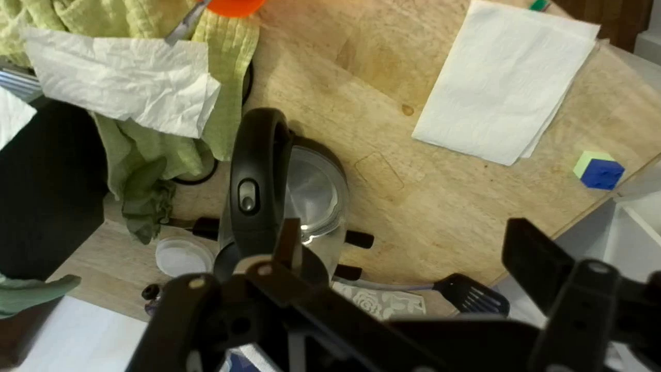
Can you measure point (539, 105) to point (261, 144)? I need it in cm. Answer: roughly 33.1 centimeters
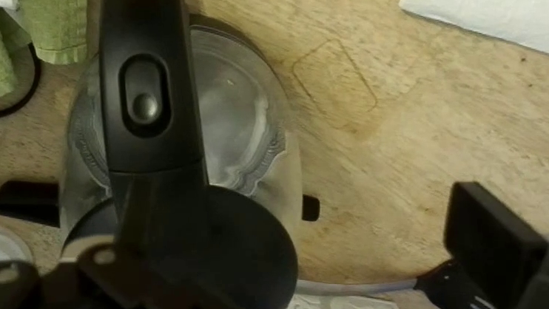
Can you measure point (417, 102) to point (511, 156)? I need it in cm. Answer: roughly 10.5 centimeters
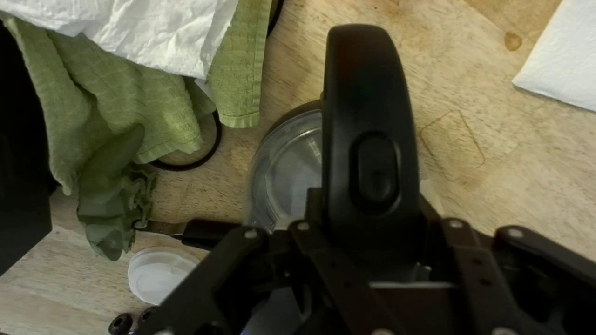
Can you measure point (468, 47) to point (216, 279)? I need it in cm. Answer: roughly 27.7 centimeters
